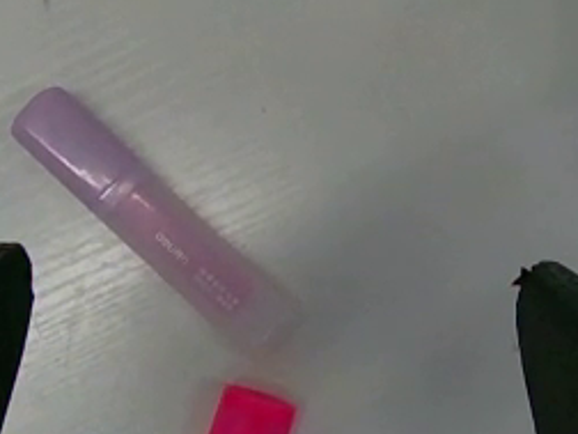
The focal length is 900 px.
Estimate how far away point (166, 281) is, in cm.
31.5
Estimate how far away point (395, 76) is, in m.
0.330
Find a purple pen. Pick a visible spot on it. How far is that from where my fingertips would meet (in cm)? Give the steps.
Where the fingertips would meet: pixel (268, 274), depth: about 14.9 cm
Purple pen: pixel (58, 129), depth: about 30.2 cm
Forward = object depth - fingertip depth = 30.2 - 14.9 = 15.3 cm
Right of the fingertips: about -7.7 cm
Down from the fingertips: about -3.1 cm
Distance = sqrt(forward^2 + right^2 + down^2) = sqrt(15.3^2 + (-7.7)^2 + (-3.1)^2) = 17.4 cm
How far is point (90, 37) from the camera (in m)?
0.322
